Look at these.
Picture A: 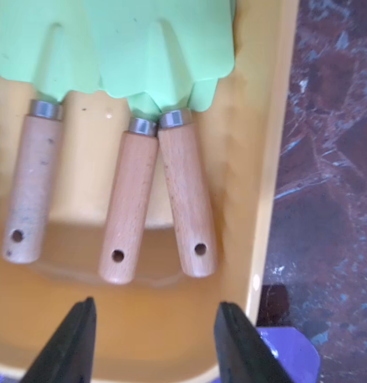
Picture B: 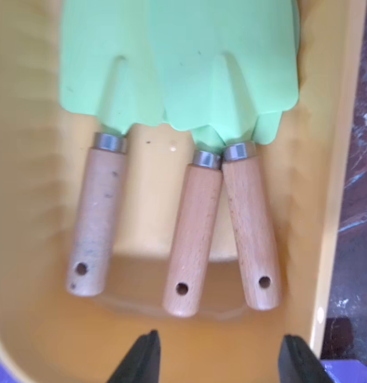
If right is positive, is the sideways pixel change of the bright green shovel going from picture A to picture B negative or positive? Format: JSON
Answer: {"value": "positive"}
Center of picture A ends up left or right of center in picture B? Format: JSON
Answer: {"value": "right"}
